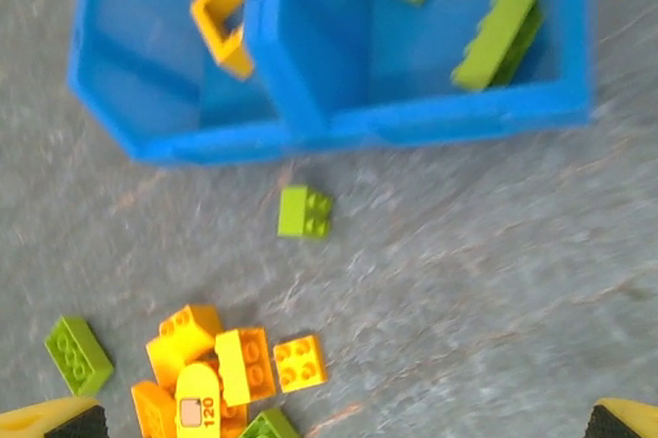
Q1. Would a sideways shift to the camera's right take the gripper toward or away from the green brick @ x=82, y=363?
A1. away from

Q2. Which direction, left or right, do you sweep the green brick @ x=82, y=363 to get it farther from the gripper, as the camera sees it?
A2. left

